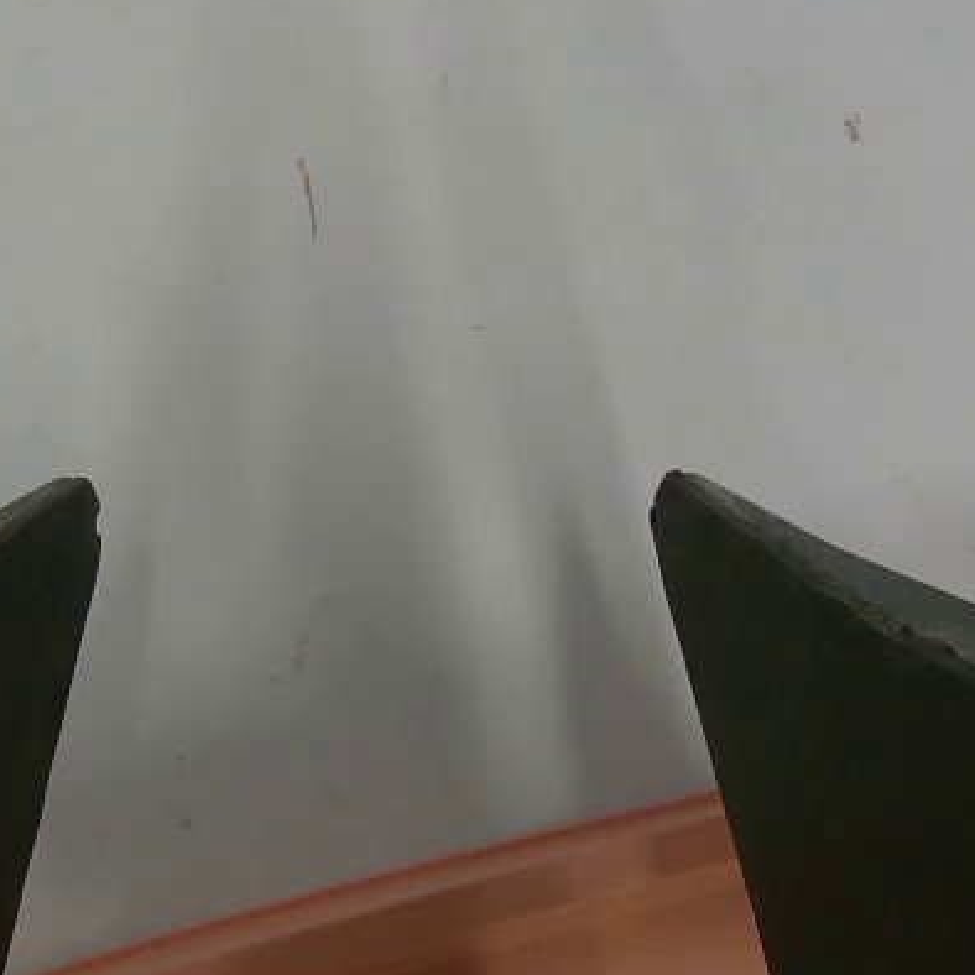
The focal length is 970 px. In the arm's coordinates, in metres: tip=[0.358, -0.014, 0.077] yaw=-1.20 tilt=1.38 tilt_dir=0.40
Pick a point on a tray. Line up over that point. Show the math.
Tray: at (394, 929)
Where the gripper would land: (414, 608)
Error right in the picture ≈ -0.003 m
Error up in the picture ≈ -0.059 m
Picture right, in the arm's axes = (cos(yaw), sin(yaw)) = (cos(-1.20), sin(-1.20)) = (0.362, -0.932)
Picture up, in the arm's axes = (-sin(yaw), cos(yaw)) = (0.932, 0.362)
Move = error right × picture right + error up × picture up = -0.003 × (0.362, -0.932) + (-0.059) × (0.932, 0.362) = (-0.056, -0.019) m
Goal = tip + move = (0.358, -0.014) + (-0.056, -0.019) = (0.302, -0.033) m
Distance to move = √((-0.056)² + (-0.019)²) = 0.059 m
Already lined up (within 0.02 m)? 0.059 ≥ 0.02, so no
